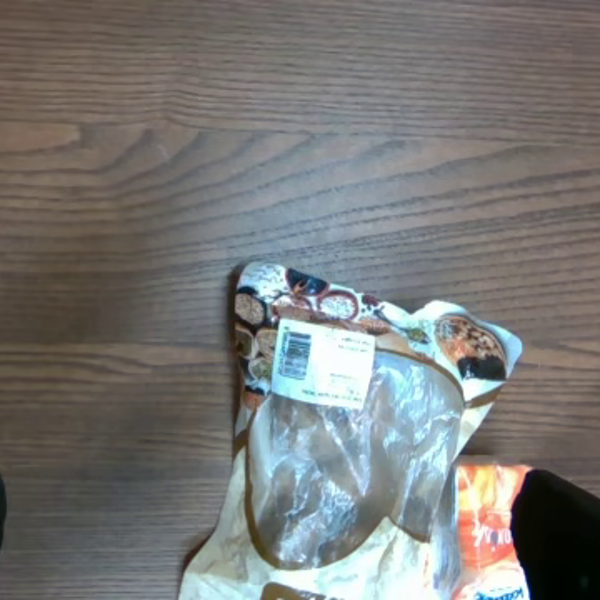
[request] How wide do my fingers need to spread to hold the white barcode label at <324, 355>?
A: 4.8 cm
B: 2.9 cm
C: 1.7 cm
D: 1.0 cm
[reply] A
